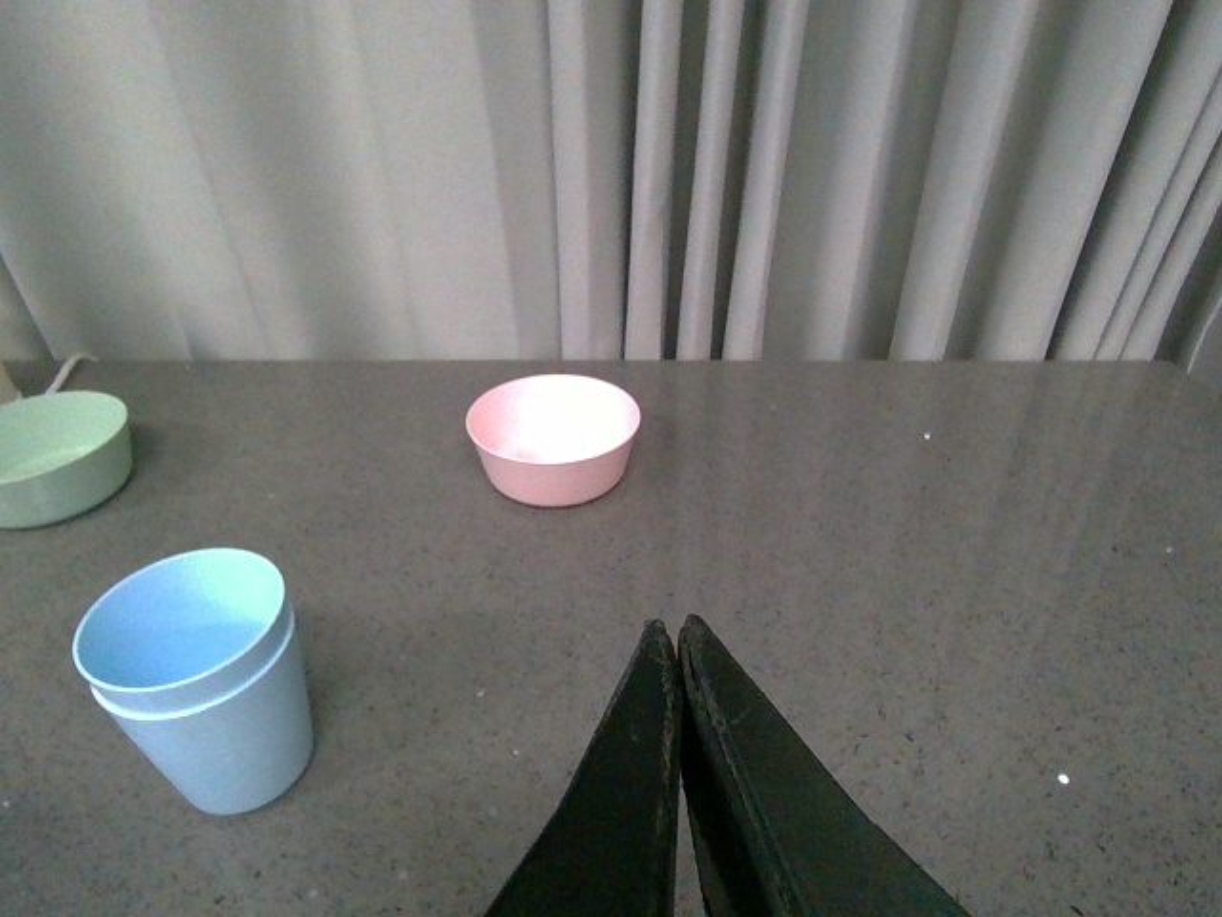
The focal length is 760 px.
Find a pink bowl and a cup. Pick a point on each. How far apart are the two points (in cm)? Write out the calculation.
Pink bowl: pixel (554, 438), depth ≈ 58.1 cm
Cup: pixel (188, 650), depth ≈ 33.4 cm
Offset in the image plane ≈ 17.7 cm
Depth offset = 58.1 − 33.4 = 24.7 cm
Total distance = √(offset in the image plane² + depth offset²) = √(17.7² + 24.7²) = 30.4 cm
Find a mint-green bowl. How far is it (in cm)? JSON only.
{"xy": [65, 440], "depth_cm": 55.9}
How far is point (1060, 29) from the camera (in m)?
0.559
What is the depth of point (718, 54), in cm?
54.6
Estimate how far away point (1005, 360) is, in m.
0.707
